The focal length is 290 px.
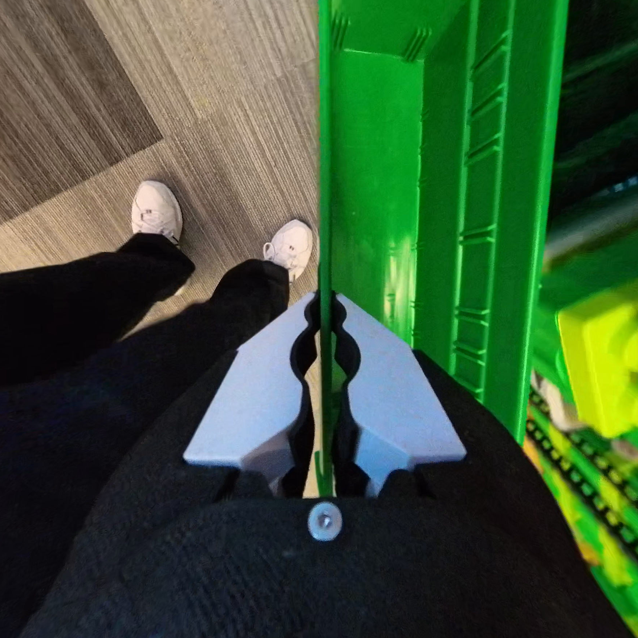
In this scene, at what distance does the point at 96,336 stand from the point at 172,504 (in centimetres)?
44.6

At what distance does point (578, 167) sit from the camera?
47.2cm

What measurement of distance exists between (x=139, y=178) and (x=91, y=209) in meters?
0.159

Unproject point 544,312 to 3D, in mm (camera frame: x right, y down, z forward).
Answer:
(220, -7, 275)

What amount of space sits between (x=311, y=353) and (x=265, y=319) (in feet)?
1.505

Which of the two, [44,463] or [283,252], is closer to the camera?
[44,463]

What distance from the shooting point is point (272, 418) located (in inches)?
2.89

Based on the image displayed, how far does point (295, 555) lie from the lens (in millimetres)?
47

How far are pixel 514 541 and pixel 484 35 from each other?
238 mm

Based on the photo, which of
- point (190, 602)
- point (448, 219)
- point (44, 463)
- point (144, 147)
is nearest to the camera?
point (190, 602)

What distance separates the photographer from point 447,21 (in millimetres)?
181

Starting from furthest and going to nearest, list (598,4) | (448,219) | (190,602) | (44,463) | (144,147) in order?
(144,147) → (598,4) → (448,219) → (44,463) → (190,602)

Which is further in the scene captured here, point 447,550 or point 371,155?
point 371,155

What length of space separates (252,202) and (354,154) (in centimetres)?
63.0

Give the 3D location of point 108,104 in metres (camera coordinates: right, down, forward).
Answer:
(-0.482, -0.494, 0.689)

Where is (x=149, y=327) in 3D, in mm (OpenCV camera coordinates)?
(-197, 10, 350)

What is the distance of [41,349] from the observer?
1.092ft

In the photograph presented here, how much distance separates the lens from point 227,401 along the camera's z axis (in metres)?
0.078

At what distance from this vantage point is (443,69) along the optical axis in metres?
0.192

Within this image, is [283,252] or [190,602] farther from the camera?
[283,252]

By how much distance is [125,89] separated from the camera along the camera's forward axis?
2.221 ft

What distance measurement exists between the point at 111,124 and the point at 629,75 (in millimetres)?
974

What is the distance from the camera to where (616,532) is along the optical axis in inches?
23.92
